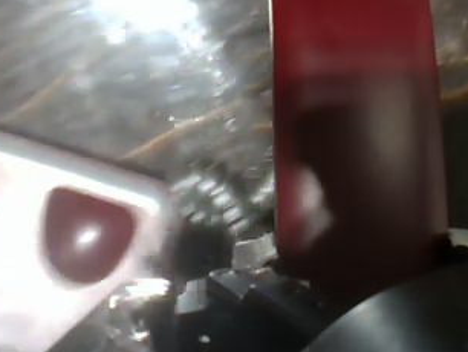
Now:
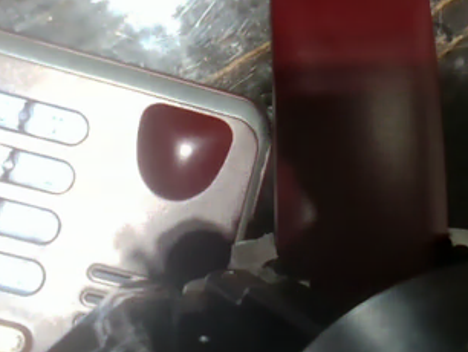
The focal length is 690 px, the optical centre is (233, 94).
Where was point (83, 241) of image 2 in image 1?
out of view
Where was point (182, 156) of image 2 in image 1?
[83, 243]
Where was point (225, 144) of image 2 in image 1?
[126, 232]
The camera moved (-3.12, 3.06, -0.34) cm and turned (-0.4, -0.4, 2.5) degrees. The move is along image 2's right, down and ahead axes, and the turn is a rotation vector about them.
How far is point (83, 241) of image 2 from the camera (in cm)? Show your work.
Same point in image 1: out of view, so can't triangulate
Depth: about 25.4 cm
